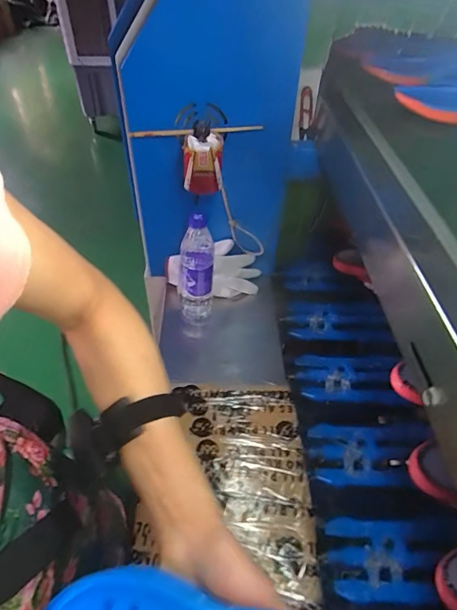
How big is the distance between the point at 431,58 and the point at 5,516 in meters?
0.871

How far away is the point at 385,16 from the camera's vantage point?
0.586 m

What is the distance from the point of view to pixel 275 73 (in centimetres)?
71.5

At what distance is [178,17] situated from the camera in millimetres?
751

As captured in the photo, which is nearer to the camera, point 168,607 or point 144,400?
point 168,607

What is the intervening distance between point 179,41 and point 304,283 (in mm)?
597

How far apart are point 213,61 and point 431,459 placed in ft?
2.581

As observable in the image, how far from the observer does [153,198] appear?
782 millimetres

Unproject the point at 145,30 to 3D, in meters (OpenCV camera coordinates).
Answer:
(-0.182, -0.607, 0.821)

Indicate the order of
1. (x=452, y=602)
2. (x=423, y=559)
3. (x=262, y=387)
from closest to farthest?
1. (x=452, y=602)
2. (x=423, y=559)
3. (x=262, y=387)

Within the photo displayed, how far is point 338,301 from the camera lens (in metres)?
0.907

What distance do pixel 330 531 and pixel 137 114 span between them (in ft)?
3.216

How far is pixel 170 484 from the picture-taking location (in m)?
0.330

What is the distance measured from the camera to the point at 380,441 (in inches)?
27.43

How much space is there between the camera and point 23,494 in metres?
0.358

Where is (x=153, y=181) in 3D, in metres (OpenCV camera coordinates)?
(-0.148, -0.242, 0.755)

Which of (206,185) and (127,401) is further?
(206,185)

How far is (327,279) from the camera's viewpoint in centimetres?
93.5

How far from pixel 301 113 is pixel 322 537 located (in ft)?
2.166

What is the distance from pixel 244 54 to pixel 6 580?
2.697ft

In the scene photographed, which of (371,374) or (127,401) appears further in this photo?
(371,374)

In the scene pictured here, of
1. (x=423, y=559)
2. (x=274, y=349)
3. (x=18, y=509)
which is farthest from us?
(x=274, y=349)

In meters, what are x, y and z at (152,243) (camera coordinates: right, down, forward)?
(-0.167, -0.135, 0.850)
